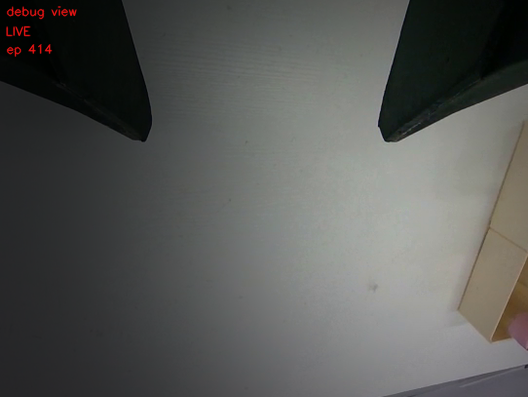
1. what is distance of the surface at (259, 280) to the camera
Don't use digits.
Forty-nine centimetres
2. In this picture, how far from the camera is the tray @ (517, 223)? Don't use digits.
Fifty-three centimetres
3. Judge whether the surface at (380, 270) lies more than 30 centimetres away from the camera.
Yes
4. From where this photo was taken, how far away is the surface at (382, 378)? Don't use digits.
Sixty-eight centimetres
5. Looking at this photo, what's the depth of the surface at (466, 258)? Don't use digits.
Sixty centimetres
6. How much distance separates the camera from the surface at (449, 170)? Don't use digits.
Fifty-one centimetres
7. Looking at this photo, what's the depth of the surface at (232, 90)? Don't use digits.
Thirty-eight centimetres
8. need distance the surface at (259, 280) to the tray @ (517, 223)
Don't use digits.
Thirty-seven centimetres
